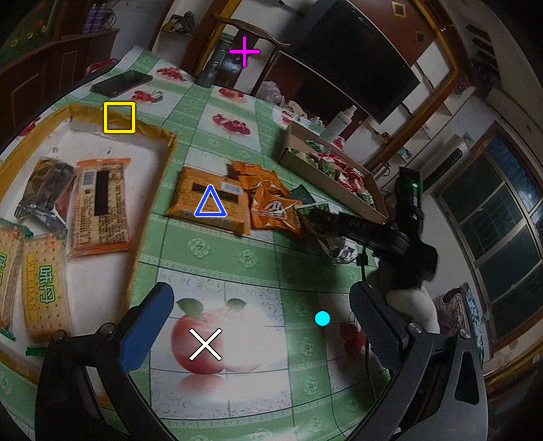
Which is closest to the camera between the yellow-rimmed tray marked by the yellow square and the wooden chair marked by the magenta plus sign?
the yellow-rimmed tray

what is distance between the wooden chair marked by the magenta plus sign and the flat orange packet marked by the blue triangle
about 107.4 cm

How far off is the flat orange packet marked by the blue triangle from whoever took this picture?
about 23.4 cm

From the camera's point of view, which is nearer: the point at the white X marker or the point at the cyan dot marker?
the point at the white X marker

